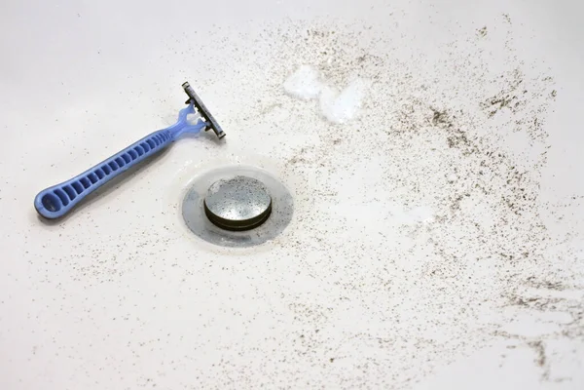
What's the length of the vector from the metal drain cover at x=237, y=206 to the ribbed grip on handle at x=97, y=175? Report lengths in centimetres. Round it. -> 8
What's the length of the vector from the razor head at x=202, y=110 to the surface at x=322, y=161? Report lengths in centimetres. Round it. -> 7
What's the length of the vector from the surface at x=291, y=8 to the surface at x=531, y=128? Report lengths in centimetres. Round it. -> 16
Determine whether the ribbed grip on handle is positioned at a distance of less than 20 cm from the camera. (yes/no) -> No
